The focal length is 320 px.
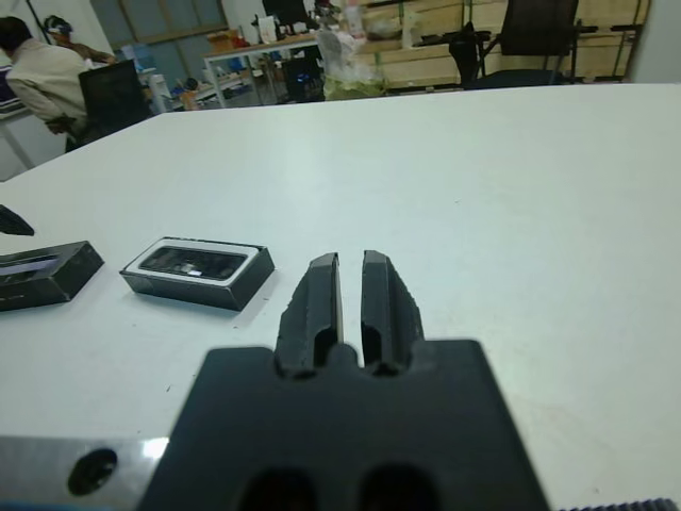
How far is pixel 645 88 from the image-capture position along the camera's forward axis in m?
0.46

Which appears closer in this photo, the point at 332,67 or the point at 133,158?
the point at 133,158

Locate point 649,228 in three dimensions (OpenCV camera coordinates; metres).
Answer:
(0.215, -0.032, 0.224)

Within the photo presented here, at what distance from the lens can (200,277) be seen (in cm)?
21.9

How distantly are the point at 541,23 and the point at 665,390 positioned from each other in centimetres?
247.2

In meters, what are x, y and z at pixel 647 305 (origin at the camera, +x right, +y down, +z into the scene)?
(0.167, 0.018, 0.176)

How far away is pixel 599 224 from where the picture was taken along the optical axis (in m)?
0.24

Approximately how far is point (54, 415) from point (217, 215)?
222 millimetres

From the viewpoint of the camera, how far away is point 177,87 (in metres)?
3.84

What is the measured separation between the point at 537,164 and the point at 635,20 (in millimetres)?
2637

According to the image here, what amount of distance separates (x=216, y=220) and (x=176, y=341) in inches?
6.45

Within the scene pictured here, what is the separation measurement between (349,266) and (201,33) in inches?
208.30

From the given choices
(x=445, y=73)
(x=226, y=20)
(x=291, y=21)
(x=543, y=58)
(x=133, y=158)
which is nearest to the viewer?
(x=133, y=158)

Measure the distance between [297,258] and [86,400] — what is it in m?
0.16

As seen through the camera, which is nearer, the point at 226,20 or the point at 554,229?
the point at 554,229

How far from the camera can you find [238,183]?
401 millimetres

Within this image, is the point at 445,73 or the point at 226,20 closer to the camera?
the point at 445,73

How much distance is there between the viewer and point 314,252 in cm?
26.1

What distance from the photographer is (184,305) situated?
232 millimetres

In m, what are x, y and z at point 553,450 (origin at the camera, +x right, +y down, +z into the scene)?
(0.083, 0.073, 0.128)

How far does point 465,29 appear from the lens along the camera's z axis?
79.14 inches

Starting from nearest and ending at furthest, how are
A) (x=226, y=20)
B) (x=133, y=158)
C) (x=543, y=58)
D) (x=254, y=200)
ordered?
(x=254, y=200)
(x=133, y=158)
(x=543, y=58)
(x=226, y=20)

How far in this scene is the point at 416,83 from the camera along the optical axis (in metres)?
2.42
